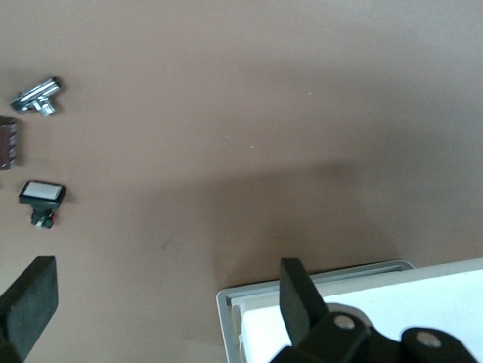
Distance between end-effector fingertips and the spot at [5, 141]? Measure in cm.

Approx. 35.6 centimeters

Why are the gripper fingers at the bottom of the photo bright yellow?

The gripper fingers are black, not bright yellow.

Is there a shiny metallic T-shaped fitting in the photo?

Yes, a shiny metallic T-shaped fitting is visible.

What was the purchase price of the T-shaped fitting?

The photo cannot show its price.

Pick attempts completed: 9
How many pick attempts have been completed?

9 pick attempts.

